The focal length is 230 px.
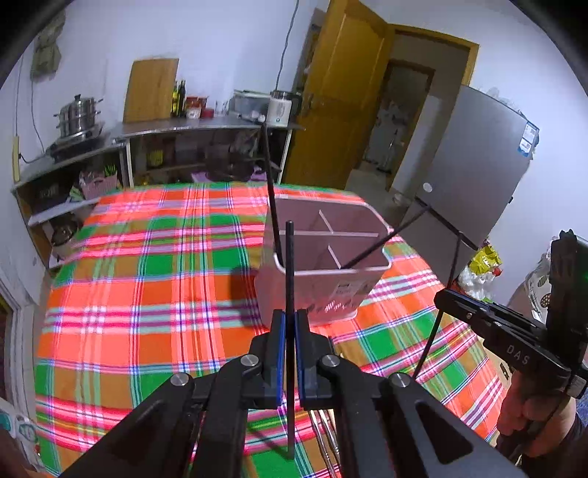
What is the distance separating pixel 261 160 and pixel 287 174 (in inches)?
9.23

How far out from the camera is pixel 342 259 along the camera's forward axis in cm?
29.0

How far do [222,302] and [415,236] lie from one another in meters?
1.232

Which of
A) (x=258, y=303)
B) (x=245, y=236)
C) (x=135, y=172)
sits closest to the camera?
(x=258, y=303)

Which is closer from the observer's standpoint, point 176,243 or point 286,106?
point 176,243

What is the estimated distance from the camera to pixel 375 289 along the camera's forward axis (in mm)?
379

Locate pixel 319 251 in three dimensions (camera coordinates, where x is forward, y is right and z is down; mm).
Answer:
(270, 34, -7)

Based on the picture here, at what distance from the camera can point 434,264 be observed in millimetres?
1126

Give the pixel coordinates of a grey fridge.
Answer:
(477,165)

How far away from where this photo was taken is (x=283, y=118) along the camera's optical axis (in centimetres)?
122.3

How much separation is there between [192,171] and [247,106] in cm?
58.6

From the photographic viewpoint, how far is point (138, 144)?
1037mm

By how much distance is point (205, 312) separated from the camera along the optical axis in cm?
27.5

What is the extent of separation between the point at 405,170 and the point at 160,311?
3246 mm

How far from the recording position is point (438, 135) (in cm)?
207.9

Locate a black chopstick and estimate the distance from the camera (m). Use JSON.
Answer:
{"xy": [290, 264], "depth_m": 0.122}

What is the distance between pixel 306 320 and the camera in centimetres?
10.8

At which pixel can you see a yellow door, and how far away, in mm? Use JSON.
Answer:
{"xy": [341, 110], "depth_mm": 1521}

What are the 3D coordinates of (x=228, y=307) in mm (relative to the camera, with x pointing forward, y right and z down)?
(292, -85, 68)

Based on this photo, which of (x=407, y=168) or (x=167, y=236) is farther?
(x=407, y=168)

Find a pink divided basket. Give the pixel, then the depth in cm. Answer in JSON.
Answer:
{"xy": [331, 279], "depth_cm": 24.0}

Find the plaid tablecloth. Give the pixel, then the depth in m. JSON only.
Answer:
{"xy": [146, 293], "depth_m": 0.264}
